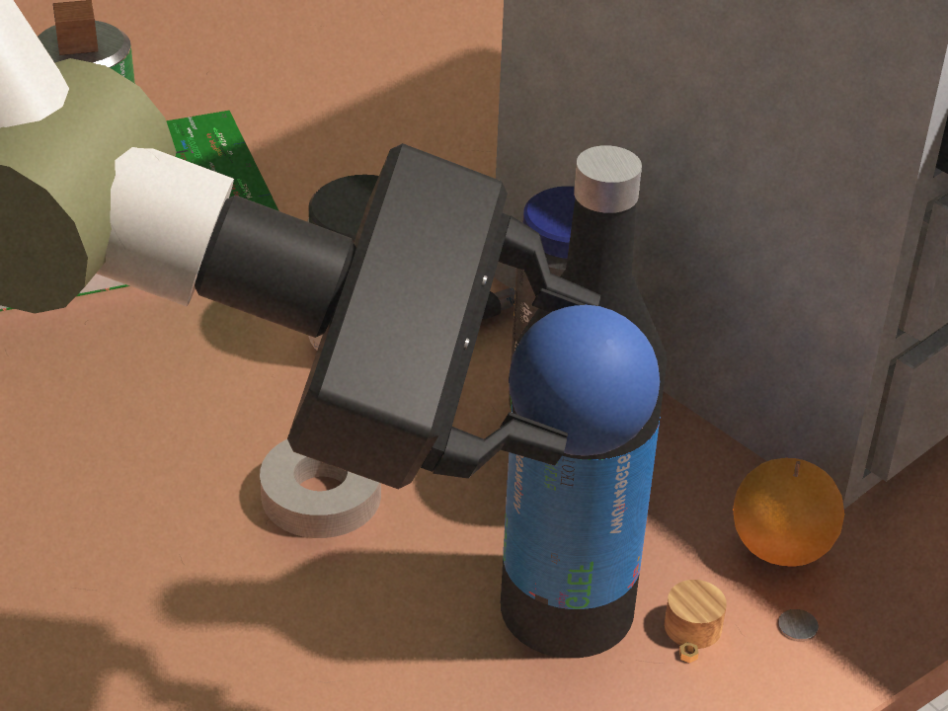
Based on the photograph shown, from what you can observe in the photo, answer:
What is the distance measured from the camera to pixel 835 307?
1020mm

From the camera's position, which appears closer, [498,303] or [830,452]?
[830,452]

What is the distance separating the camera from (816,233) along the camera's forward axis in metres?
1.007

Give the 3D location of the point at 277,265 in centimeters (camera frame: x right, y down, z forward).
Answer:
(-8.1, -3.8, 75.3)

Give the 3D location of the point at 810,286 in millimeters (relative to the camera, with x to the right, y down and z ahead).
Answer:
(191, -39, 1029)

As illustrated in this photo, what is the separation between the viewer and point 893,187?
37.41 inches

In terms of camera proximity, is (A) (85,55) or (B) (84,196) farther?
(A) (85,55)

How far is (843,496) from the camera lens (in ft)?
3.557

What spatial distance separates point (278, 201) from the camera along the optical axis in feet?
4.324

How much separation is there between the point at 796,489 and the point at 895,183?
186 millimetres

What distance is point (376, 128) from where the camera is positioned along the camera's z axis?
1.396 meters

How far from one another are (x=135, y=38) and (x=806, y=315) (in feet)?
2.263

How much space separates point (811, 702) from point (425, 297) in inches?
14.44

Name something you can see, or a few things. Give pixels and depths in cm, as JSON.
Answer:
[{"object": "ball", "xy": [586, 377], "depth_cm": 75.9}]

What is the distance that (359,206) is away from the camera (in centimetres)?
113.1

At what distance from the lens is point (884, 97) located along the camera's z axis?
3.047 feet

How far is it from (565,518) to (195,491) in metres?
0.267

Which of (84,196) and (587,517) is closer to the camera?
(84,196)
